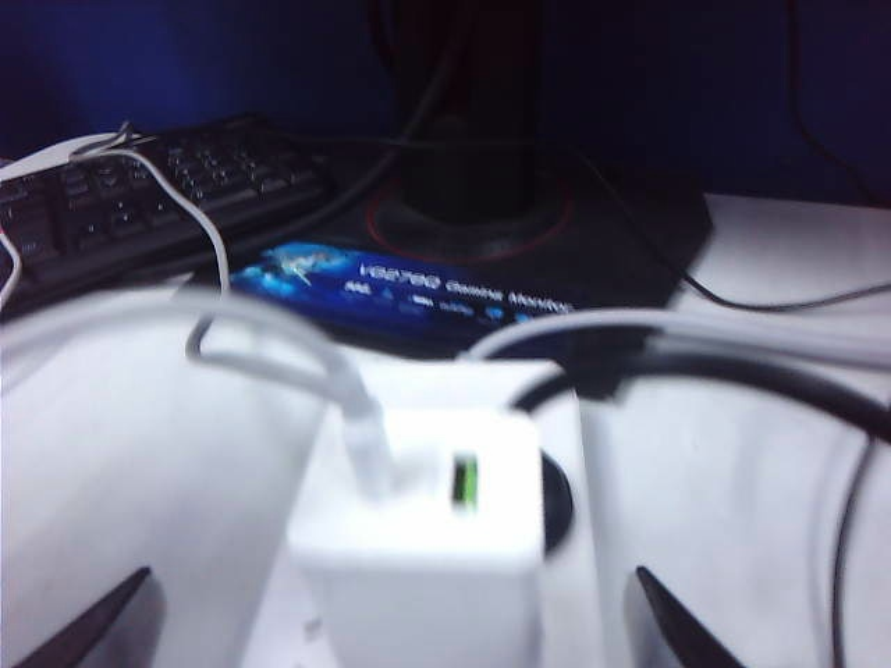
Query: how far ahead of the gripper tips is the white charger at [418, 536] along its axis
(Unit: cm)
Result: 1.0cm from the fingertips.
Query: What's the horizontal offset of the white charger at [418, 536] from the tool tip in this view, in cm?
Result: My estimate is 0.3cm to the right.
